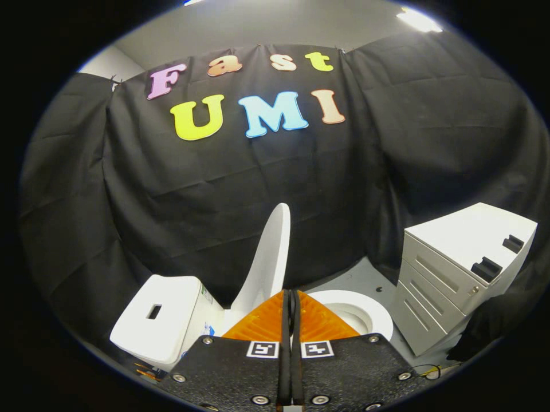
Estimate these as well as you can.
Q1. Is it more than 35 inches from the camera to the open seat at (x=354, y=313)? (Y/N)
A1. N

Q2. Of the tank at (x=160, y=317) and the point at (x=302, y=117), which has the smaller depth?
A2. the tank at (x=160, y=317)

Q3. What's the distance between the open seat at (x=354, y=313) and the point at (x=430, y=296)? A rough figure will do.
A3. 10 inches

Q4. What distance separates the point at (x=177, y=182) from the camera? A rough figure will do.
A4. 37 inches

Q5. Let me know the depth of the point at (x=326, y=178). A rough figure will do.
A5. 44 inches

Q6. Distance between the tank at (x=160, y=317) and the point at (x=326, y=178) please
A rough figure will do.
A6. 44 inches

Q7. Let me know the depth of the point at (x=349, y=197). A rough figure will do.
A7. 46 inches

